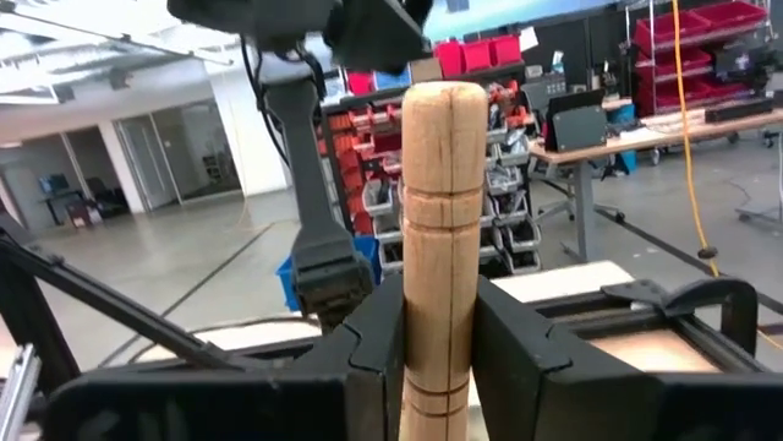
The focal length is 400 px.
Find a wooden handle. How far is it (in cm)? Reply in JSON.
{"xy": [444, 105], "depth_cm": 7.1}
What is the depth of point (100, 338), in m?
2.680
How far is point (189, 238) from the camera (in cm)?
495.6
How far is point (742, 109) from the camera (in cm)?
189.1
